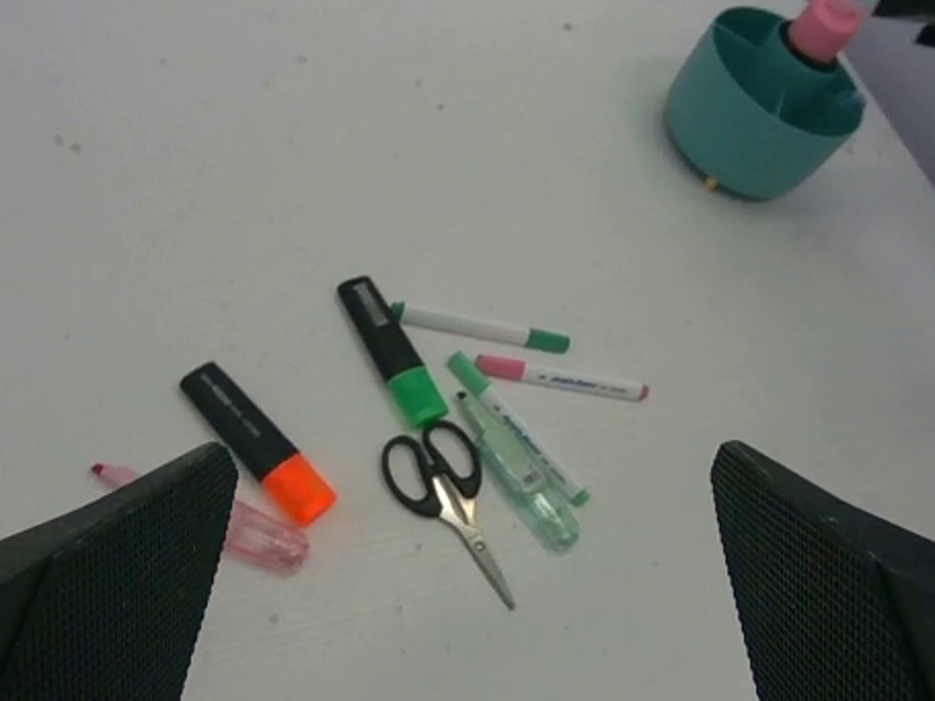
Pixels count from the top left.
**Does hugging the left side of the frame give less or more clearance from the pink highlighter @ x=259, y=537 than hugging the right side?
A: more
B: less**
B

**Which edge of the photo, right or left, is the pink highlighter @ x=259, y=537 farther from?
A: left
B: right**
B

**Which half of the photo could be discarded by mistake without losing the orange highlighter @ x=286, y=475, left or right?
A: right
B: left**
A

